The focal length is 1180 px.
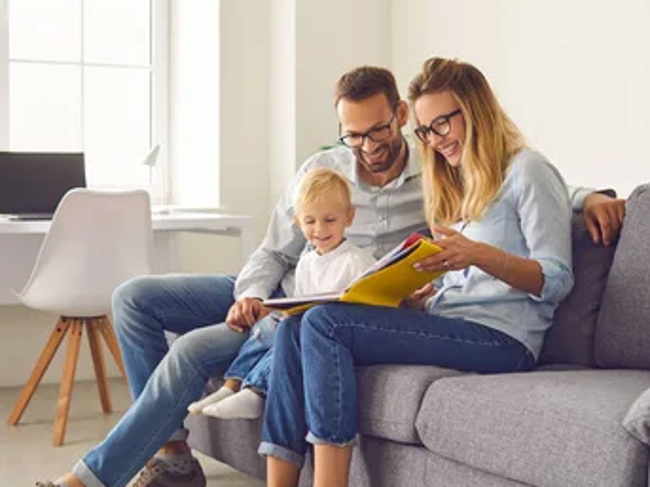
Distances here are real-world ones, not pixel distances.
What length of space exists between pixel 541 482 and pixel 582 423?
0.12m

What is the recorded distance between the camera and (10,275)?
3901 mm

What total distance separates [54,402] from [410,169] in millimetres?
1887

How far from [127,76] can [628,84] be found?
6.57 ft

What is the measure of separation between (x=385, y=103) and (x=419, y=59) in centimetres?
198

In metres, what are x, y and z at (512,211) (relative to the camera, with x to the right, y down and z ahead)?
(0.38, -0.07, 2.40)

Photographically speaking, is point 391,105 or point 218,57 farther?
point 218,57

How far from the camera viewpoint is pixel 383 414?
7.27ft

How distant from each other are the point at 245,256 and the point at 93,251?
2.35 feet

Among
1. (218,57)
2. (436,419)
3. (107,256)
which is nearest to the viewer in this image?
(436,419)

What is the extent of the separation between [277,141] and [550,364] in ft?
7.51

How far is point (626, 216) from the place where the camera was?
2.50 metres

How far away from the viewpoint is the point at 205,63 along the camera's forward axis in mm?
4545

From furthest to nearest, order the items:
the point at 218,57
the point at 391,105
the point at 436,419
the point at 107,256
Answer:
the point at 218,57, the point at 107,256, the point at 391,105, the point at 436,419

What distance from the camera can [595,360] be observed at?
2.44 meters

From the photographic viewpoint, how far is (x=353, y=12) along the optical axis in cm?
457

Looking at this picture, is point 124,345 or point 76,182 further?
point 76,182

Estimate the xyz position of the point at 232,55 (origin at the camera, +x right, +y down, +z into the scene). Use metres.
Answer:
(-0.36, -0.72, 4.53)

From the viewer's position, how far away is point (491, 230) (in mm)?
2388

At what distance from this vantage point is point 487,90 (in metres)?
2.41

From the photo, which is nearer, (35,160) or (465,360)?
(465,360)

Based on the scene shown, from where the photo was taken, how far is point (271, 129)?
4.62 metres

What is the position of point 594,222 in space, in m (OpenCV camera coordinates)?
(0.57, -0.04, 2.54)
